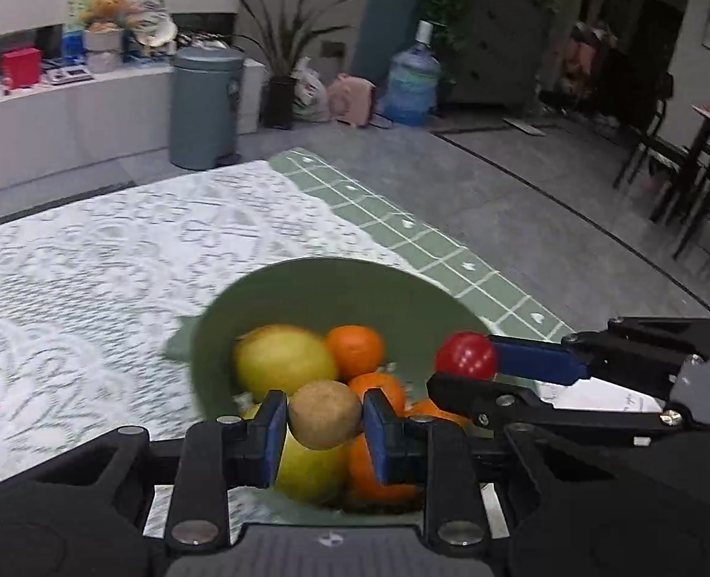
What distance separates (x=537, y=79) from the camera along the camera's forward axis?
325.1 cm

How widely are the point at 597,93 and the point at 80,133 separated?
509.0 cm

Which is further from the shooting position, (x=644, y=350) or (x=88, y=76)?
(x=88, y=76)

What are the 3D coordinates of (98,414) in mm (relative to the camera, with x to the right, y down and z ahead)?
(-175, 87, 267)

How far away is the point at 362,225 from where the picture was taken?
21.16 inches

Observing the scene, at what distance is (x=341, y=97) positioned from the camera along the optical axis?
6.773 feet

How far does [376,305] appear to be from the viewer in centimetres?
33.9

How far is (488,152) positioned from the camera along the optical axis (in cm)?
230.7

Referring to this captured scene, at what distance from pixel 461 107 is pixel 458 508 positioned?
3252 millimetres

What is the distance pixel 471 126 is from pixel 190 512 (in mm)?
2902

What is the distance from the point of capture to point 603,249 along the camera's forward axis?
1.694 meters

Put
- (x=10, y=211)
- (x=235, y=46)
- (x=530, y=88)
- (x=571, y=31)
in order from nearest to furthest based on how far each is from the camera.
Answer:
(x=10, y=211) → (x=235, y=46) → (x=530, y=88) → (x=571, y=31)

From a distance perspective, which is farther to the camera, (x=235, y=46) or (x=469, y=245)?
(x=235, y=46)

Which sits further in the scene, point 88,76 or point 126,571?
point 88,76

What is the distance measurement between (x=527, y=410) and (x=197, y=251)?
0.370 meters

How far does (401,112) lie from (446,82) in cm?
43.5

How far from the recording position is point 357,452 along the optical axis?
0.237 m

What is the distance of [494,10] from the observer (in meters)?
2.372

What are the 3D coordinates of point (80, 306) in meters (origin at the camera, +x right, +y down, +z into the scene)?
(-0.236, 0.015, 0.339)

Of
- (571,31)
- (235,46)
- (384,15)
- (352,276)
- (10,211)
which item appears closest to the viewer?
(352,276)

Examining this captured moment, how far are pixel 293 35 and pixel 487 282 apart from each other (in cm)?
165.1

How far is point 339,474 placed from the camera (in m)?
0.231

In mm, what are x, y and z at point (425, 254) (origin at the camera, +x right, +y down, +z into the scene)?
(81, -39, 519)
